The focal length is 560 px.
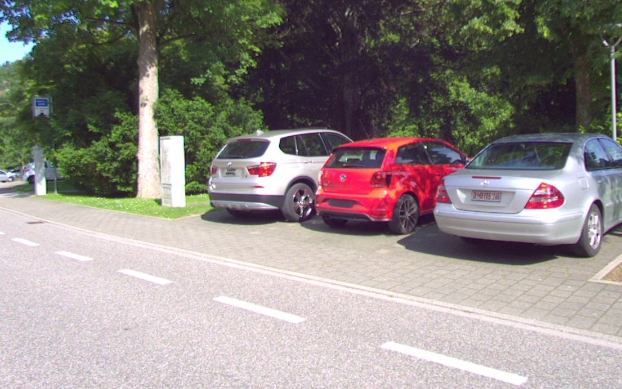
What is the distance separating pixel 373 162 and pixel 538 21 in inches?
400

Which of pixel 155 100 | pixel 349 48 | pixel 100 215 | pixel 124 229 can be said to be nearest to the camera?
pixel 124 229

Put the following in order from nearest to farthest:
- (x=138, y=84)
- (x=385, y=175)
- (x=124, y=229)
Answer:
(x=385, y=175) → (x=124, y=229) → (x=138, y=84)

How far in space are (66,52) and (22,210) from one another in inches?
393

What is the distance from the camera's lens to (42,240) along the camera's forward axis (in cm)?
1018

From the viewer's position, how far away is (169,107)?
1800 cm

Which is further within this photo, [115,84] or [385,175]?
[115,84]

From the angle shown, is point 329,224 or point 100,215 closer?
point 329,224

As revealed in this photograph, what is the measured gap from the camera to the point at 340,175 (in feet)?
27.7

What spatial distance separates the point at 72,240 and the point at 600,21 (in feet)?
40.1

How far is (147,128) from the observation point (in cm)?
1777

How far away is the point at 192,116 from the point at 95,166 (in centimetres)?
377

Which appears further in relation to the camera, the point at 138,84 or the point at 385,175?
the point at 138,84

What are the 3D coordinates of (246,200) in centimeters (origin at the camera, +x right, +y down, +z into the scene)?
(-111, 8, 998)

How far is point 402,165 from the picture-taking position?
28.2 ft

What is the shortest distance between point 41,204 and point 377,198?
13560 mm

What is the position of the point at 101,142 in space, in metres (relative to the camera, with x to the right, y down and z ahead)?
(-7.01, -1.75, 19.35)

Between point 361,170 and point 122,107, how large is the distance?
12.1 metres

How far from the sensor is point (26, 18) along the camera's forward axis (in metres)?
18.3

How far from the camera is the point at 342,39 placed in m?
33.4

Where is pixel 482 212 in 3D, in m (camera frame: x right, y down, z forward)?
(2.00, 0.21, 6.46)

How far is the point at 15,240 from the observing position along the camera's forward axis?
10.5m

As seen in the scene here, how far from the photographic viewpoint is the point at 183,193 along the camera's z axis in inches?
530
